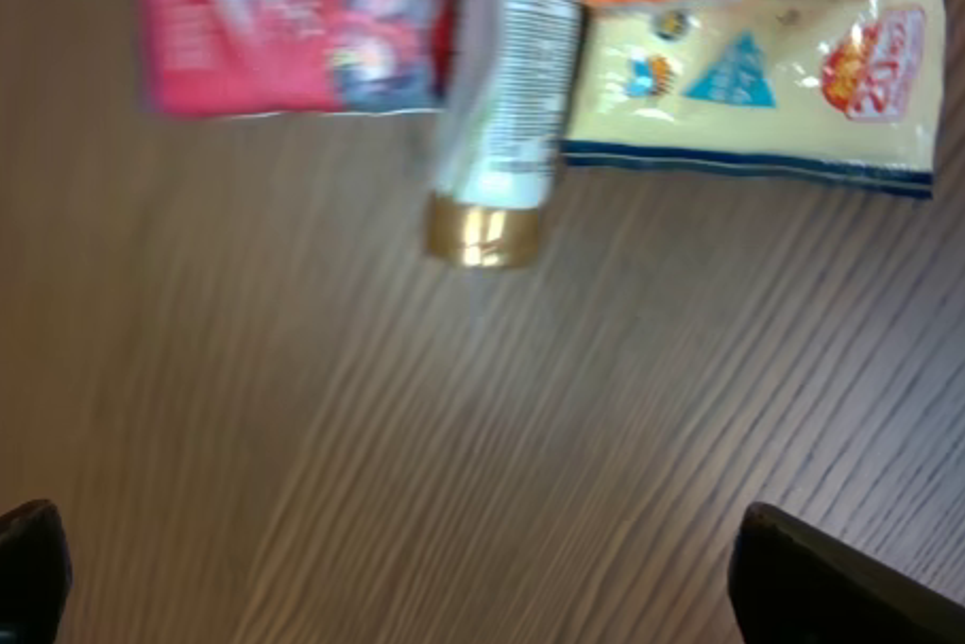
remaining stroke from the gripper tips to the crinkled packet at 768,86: 0.191 m
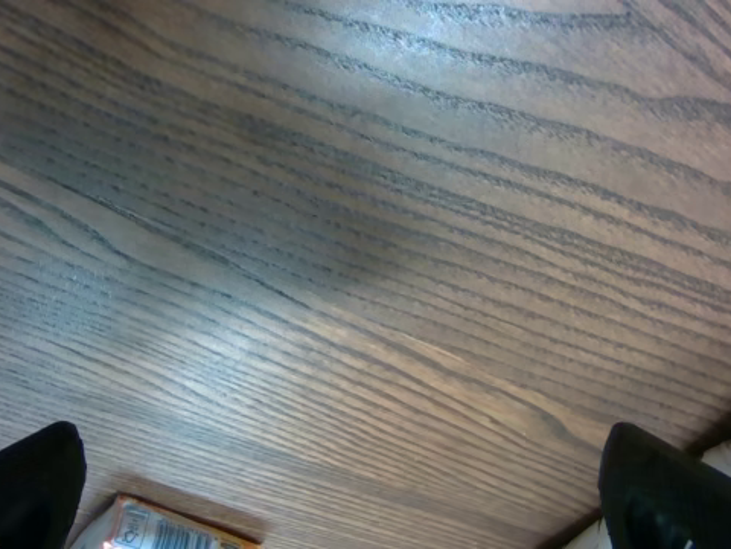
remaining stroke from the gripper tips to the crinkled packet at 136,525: 0.068 m
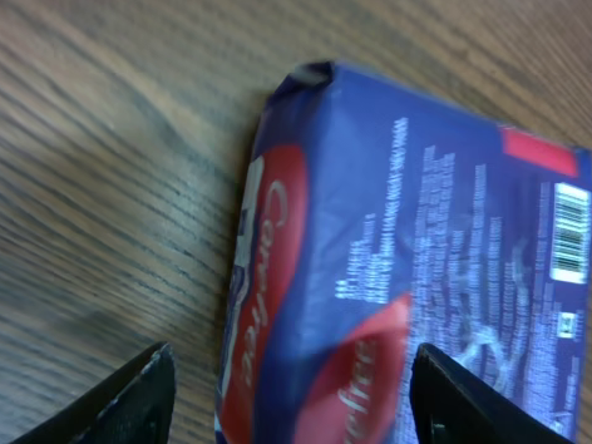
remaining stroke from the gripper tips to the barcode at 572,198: 0.053 m
